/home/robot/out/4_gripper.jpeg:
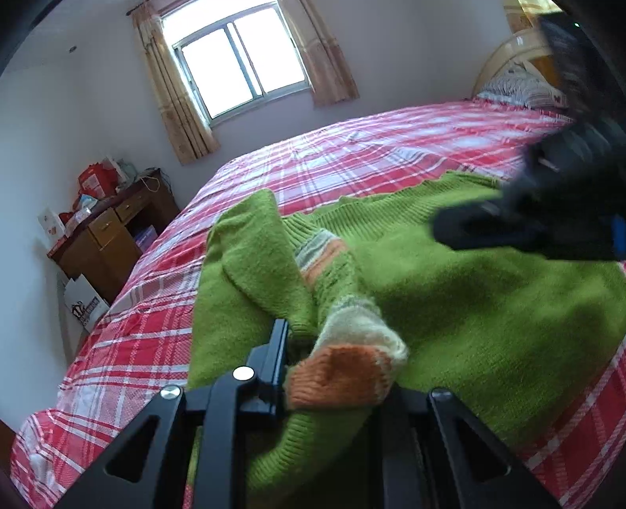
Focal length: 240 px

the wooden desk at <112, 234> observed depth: 1.15 metres.
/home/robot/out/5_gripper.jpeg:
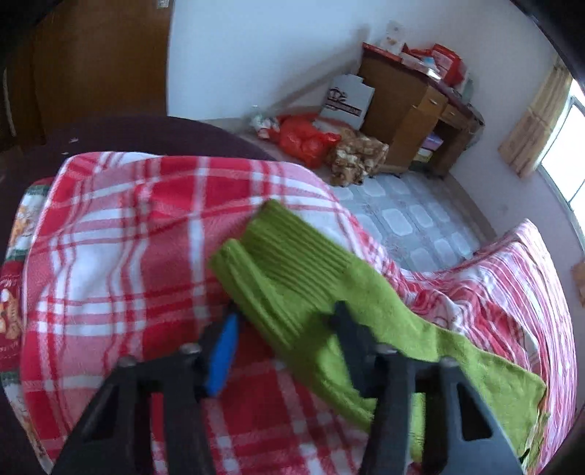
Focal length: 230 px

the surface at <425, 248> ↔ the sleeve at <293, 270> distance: 1.27 metres.
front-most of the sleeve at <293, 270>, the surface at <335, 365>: The surface at <335, 365>.
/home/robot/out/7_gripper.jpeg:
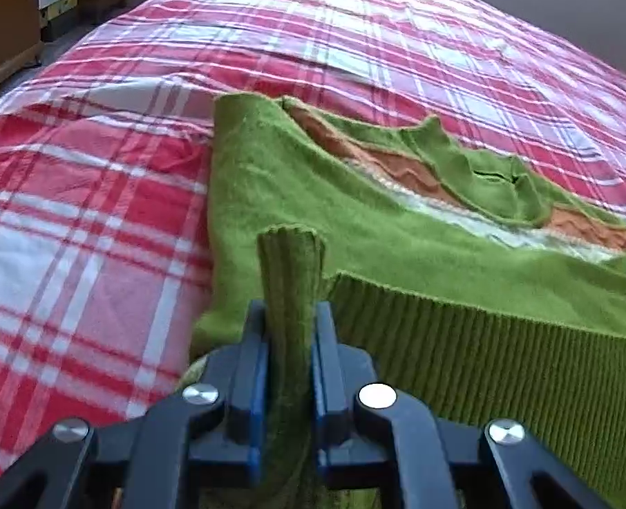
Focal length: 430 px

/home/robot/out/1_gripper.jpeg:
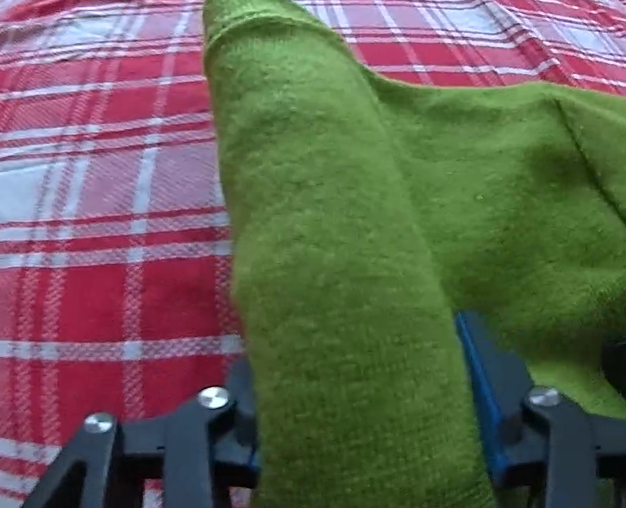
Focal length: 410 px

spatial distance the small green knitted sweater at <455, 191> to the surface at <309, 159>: 0.07 metres.
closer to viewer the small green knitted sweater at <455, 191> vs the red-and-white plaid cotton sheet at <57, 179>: The small green knitted sweater.
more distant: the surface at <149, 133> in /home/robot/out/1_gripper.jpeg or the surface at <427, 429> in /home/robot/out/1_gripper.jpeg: The surface at <149, 133> in /home/robot/out/1_gripper.jpeg.
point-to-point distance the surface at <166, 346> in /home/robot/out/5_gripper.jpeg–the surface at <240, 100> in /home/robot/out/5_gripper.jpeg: 1.43 metres.
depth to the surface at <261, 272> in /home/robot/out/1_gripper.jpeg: 0.09 metres.
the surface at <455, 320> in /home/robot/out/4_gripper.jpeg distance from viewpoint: 0.11 metres.
